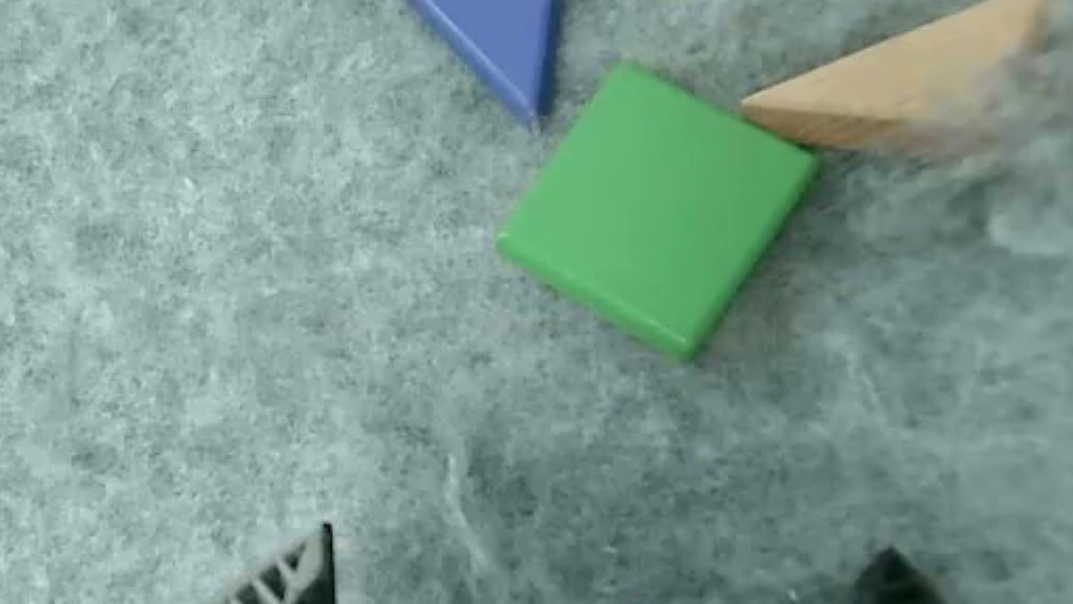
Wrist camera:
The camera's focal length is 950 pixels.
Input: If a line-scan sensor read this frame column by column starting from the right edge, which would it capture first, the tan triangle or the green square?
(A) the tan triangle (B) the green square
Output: A
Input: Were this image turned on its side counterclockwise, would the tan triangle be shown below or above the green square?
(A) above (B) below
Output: A
